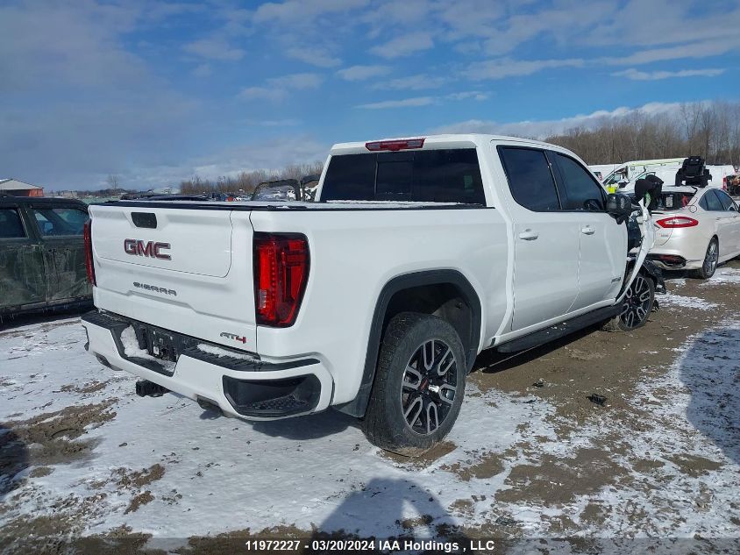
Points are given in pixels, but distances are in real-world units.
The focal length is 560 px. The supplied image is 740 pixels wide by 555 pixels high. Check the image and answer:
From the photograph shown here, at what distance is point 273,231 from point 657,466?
8.99ft

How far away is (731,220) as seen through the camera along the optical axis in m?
10.5

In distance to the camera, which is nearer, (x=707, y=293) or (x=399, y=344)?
(x=399, y=344)

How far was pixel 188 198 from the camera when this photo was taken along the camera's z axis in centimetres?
548

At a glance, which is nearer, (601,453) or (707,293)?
(601,453)

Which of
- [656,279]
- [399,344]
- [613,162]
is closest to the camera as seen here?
[399,344]

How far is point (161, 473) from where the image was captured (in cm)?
344

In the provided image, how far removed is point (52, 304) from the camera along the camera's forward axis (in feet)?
24.3

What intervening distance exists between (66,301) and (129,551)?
18.7 ft

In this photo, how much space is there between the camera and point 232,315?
283 centimetres

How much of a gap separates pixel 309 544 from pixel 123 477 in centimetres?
136

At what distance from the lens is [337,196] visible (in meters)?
5.24

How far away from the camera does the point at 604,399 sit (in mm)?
4444

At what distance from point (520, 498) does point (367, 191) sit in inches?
112

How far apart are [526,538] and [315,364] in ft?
4.45

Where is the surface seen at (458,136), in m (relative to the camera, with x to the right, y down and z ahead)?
(0.68, -1.08, 4.28)

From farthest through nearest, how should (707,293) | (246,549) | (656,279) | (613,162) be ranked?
1. (613,162)
2. (707,293)
3. (656,279)
4. (246,549)

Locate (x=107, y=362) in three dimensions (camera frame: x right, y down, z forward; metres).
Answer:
(-1.76, 0.57, 3.75)

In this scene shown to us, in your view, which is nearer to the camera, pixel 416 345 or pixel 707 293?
pixel 416 345

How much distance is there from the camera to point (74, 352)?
19.7ft

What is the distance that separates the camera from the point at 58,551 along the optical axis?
9.01 feet

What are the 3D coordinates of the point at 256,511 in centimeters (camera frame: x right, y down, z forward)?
(-61, 126, 302)

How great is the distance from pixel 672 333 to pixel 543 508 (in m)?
4.31
